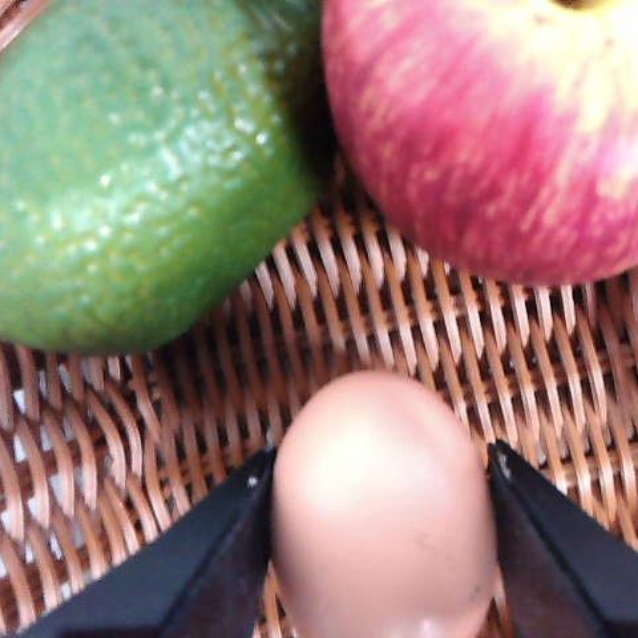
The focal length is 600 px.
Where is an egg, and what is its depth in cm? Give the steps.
Position in the image: (384, 524)
Opposite edges: (273, 505), (491, 505)
Apparent size = 491 - 273 = 218 px
Physical size ≈ 4.0 cm
Depth = focal length * physical size / apparent size = 600 * 4.0 / 218 = 11.0 cm
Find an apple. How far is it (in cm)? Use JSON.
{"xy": [540, 140], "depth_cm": 6.9}
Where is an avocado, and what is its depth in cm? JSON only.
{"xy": [141, 145], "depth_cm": 8.8}
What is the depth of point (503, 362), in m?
0.139
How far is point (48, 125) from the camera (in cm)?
8.6
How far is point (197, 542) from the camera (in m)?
0.087
